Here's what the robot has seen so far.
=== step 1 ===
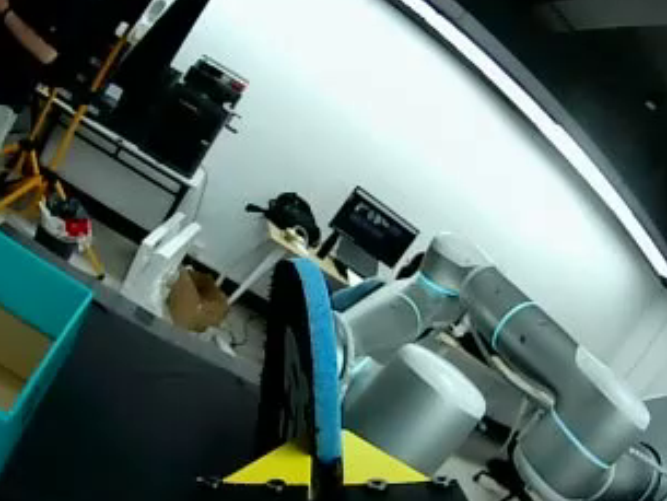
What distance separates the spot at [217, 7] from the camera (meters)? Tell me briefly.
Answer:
That's 2.73 m.
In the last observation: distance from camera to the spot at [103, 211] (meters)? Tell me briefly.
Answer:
Depth: 3.08 m.
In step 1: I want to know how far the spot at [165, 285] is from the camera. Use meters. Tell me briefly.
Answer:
Roughly 2.64 m.
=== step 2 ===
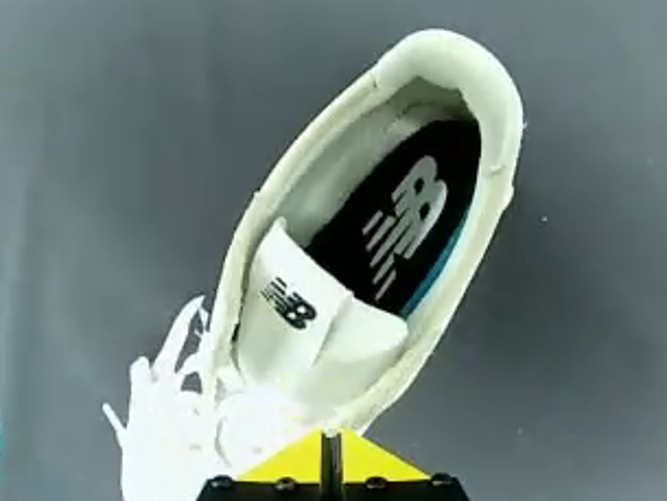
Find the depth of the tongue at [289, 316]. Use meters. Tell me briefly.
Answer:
I'd say 0.14 m.
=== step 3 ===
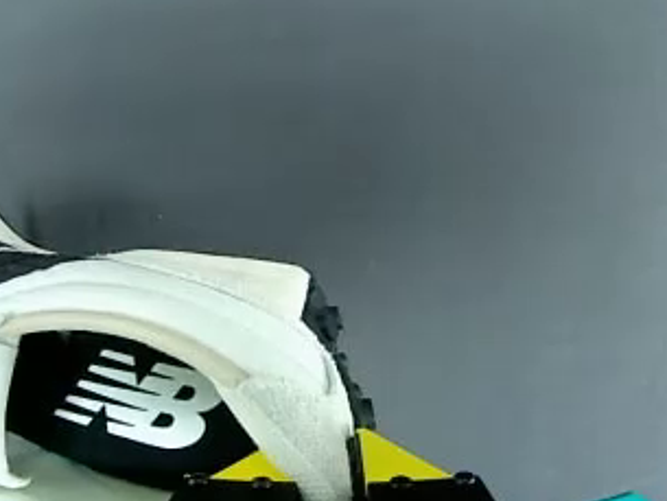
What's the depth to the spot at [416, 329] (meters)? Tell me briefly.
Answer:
It's 0.39 m away.
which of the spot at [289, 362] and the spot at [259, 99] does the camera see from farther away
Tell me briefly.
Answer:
The spot at [259, 99] lies farther out.
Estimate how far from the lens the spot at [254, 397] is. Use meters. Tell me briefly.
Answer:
Close to 0.09 m.
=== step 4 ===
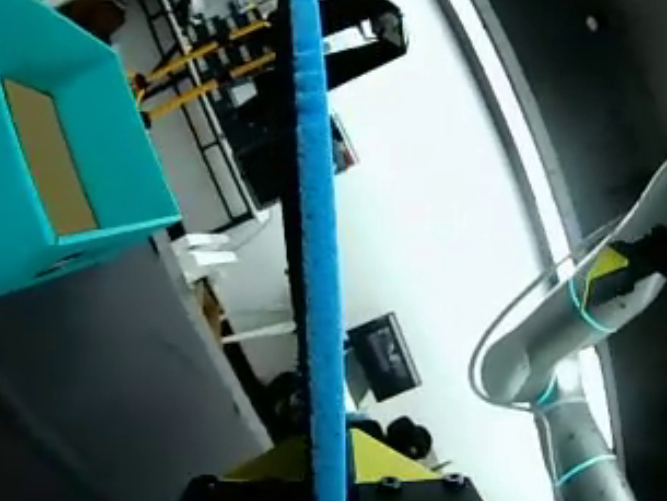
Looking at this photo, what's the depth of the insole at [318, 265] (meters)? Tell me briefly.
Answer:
Roughly 0.07 m.
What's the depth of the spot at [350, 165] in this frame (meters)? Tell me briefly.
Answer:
Somewhere near 2.94 m.
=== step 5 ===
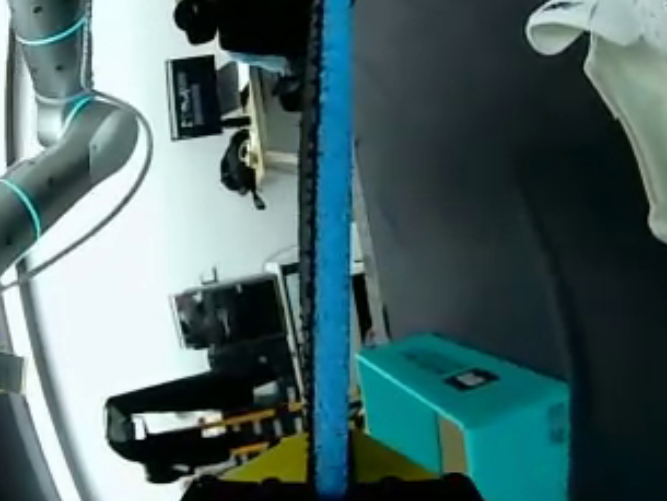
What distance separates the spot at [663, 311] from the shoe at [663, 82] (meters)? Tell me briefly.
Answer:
That's roughly 0.20 m.
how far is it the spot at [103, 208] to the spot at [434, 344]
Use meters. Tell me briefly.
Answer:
That's roughly 2.86 m.
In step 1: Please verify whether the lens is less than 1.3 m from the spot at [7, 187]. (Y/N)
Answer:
N
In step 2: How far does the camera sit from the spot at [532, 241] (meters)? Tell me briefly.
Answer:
About 0.23 m.
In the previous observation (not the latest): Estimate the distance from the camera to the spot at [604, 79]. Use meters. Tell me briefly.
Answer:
2.70 m, roughly.
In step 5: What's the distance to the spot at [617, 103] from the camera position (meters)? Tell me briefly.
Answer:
Approximately 0.24 m.
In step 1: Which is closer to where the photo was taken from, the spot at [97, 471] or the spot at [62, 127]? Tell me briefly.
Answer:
Pretty sure it's the spot at [97, 471].
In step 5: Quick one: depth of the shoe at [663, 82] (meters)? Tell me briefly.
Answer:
Maybe 0.21 m.
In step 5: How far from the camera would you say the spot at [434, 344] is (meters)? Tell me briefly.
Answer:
0.71 m from the camera.
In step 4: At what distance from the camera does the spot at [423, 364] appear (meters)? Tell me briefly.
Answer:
About 3.34 m.
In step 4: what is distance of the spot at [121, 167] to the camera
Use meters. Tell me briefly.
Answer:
I'd say 0.65 m.
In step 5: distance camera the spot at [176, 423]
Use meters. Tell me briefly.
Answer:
2.78 m.
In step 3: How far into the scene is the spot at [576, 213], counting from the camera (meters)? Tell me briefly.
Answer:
Depth: 0.40 m.
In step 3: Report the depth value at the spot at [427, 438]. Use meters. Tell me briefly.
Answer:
Around 0.39 m.
